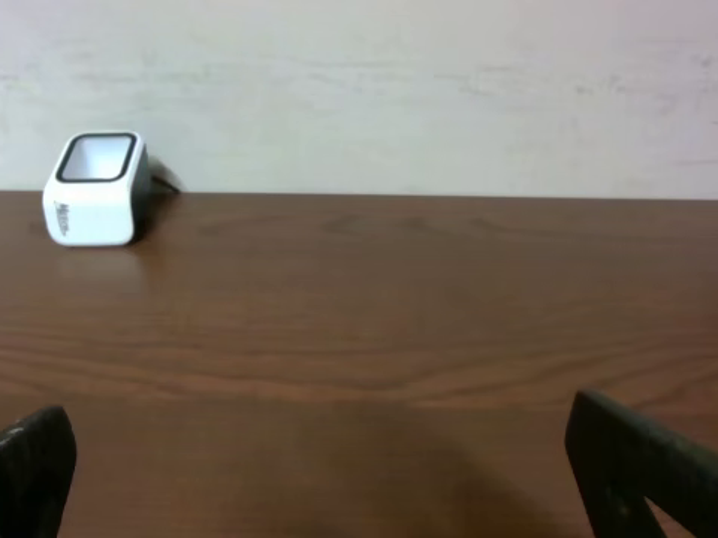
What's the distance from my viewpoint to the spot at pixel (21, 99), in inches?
In camera coordinates, the spot at pixel (21, 99) has a depth of 20.9 inches.

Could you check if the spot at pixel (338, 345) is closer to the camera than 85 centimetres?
yes

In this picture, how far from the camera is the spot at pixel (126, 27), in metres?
The distance between the lens and the spot at pixel (126, 27) is 0.499 metres.

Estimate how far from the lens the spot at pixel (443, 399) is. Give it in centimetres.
The spot at pixel (443, 399) has a depth from the camera of 32.3 centimetres.

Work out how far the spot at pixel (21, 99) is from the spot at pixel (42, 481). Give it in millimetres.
The spot at pixel (21, 99) and the spot at pixel (42, 481) are 617 millimetres apart.

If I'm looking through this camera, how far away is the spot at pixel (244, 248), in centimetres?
The spot at pixel (244, 248) lies at roughly 48.1 centimetres from the camera.

